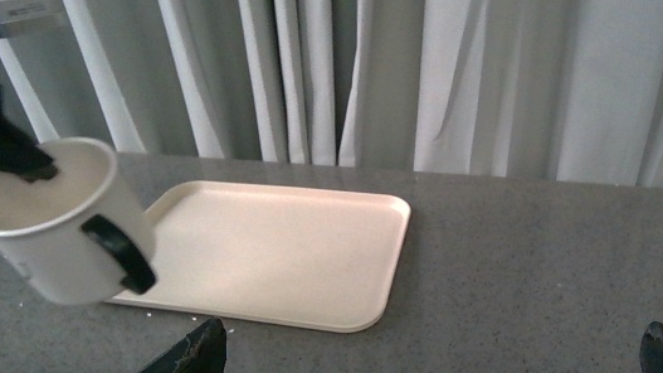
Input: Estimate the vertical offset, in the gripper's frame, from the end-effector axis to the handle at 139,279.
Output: Down by 5.5 inches.
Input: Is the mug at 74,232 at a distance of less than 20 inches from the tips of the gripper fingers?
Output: Yes.
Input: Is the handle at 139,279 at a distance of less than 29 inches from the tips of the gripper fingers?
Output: Yes.
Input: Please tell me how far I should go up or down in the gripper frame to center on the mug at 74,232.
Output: Down by 3.6 inches.
